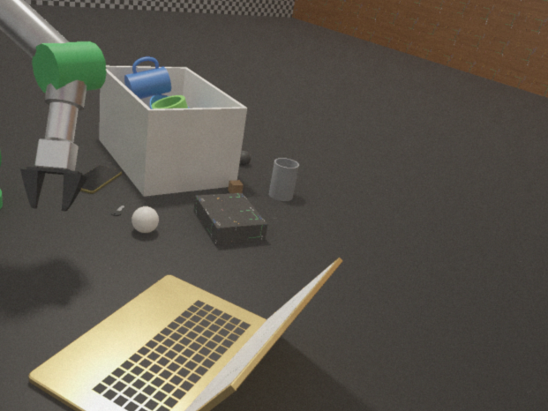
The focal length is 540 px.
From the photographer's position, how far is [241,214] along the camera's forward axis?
121.8 cm

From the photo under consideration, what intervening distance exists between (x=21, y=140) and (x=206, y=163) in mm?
552

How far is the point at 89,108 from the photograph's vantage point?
71.75 inches

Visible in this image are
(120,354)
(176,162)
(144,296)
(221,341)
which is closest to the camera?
(120,354)

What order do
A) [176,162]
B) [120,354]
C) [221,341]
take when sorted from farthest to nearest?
[176,162] > [221,341] > [120,354]

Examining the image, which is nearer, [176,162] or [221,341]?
[221,341]

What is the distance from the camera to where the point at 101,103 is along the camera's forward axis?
5.022ft

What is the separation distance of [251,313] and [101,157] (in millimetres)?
753

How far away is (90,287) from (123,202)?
343mm

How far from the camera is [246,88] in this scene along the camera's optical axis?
237.6 cm

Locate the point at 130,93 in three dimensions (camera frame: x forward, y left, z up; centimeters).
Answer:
(131.3, 35.3, 27.6)

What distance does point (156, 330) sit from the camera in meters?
0.88

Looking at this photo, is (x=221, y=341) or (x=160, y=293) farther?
(x=160, y=293)

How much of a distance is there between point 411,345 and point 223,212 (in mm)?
496

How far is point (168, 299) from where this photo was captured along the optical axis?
957 millimetres

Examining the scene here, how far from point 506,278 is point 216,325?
2.359 ft

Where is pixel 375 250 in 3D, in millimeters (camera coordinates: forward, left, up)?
(1260, -239, -107)

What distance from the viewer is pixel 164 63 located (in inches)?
100.45

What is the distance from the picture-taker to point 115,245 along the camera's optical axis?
1.10m

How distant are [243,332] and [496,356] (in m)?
0.47

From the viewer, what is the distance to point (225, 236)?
3.829 feet

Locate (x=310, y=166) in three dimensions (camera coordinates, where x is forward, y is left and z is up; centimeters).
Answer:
(167.2, -11.3, 12.2)
